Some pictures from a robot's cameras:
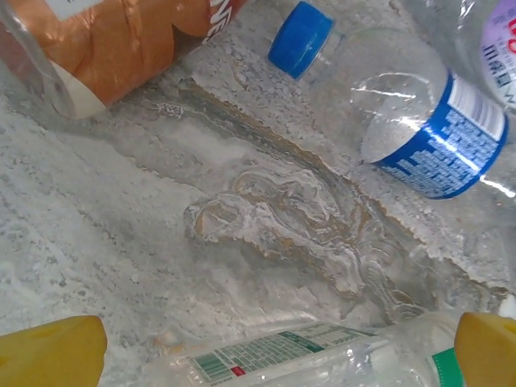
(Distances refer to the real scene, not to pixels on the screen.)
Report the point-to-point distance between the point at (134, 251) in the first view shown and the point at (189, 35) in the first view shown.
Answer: about 91 mm
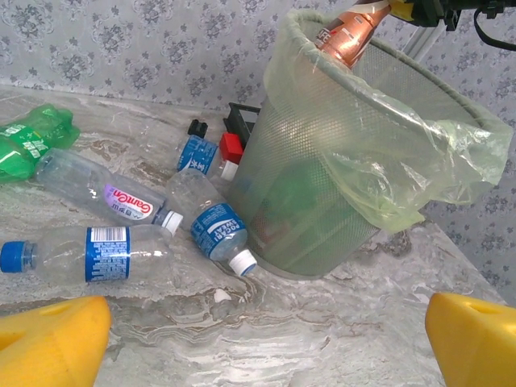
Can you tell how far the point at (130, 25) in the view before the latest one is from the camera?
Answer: about 110 mm
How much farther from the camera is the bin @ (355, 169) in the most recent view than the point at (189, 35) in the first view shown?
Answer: 158 mm
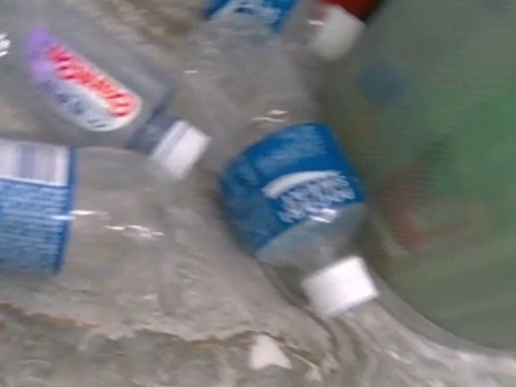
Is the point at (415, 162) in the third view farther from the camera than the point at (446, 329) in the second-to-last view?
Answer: yes
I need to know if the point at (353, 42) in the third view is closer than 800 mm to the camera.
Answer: yes
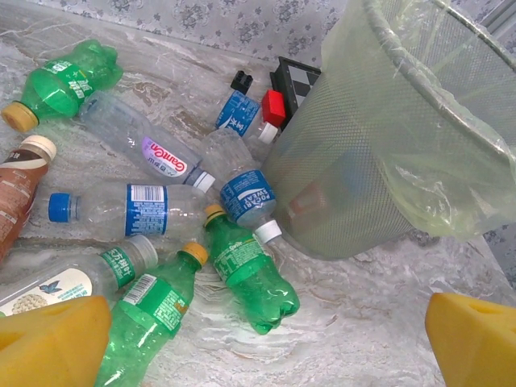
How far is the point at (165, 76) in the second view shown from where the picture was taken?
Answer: about 629 mm
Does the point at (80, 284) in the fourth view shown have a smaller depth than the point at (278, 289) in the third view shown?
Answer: yes
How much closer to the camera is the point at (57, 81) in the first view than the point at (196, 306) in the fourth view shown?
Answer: 252 mm
